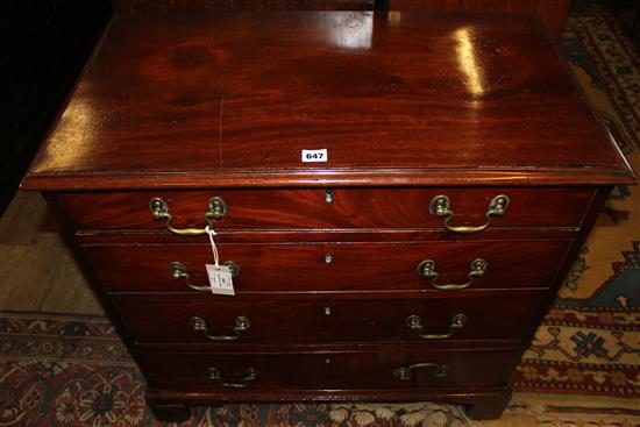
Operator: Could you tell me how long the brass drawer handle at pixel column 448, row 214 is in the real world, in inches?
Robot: 4.1 in
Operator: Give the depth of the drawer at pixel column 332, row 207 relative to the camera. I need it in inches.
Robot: 45.6 in
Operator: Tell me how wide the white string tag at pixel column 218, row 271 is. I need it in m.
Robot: 0.034 m
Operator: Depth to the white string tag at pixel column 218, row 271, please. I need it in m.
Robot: 1.234 m
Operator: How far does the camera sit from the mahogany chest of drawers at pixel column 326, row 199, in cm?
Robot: 114.5 cm
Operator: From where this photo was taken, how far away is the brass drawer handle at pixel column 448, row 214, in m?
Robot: 1.151 m
